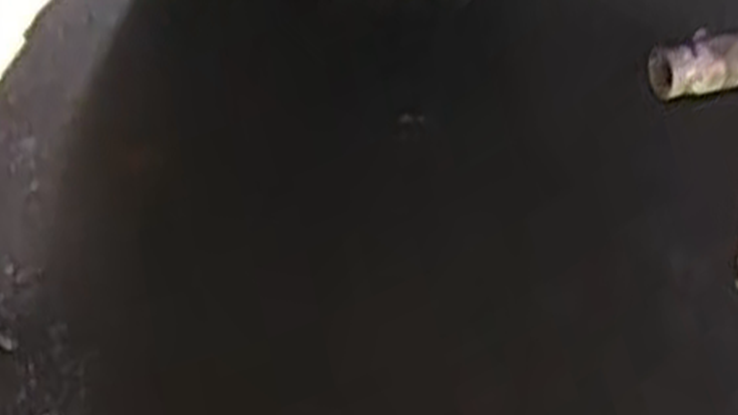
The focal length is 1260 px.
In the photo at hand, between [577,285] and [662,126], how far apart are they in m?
0.265

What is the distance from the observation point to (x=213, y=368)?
1.028 m

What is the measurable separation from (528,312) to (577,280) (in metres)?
0.075

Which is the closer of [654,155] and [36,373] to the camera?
[36,373]

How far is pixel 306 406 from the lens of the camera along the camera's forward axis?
1.006 metres

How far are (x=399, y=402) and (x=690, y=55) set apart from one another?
1.769 ft

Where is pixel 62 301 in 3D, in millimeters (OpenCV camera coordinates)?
(-292, 89, 1185)

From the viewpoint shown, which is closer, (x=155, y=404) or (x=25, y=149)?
(x=155, y=404)

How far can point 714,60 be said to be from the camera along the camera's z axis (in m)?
0.528

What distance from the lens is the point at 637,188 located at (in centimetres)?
138.5

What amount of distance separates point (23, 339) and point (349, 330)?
321 mm

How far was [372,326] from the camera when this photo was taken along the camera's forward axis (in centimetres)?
105.2

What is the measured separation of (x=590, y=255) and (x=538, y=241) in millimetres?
52

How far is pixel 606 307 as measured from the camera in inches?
46.32

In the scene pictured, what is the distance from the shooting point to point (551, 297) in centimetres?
116.6

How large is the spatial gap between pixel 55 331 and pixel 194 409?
20.7 centimetres

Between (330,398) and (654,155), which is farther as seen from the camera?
(654,155)

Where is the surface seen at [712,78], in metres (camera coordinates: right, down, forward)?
(0.143, -0.054, 0.530)

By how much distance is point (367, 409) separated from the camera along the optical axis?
1005 millimetres

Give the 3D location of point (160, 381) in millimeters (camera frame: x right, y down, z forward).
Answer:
(-175, 147, 1049)

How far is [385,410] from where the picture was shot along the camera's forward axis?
3.281ft
